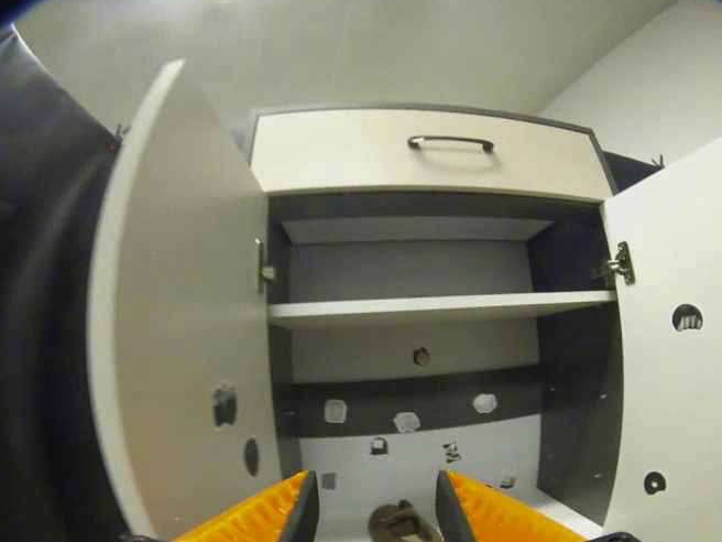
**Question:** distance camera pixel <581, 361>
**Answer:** Somewhere near 18.8 inches.

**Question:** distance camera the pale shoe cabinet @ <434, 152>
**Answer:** Somewhere near 16.8 inches.

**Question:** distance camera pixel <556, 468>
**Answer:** Somewhere near 19.2 inches.

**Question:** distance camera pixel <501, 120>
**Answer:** Somewhere near 17.9 inches.

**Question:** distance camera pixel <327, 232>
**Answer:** Somewhere near 22.9 inches.

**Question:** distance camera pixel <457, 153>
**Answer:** Somewhere near 16.8 inches.

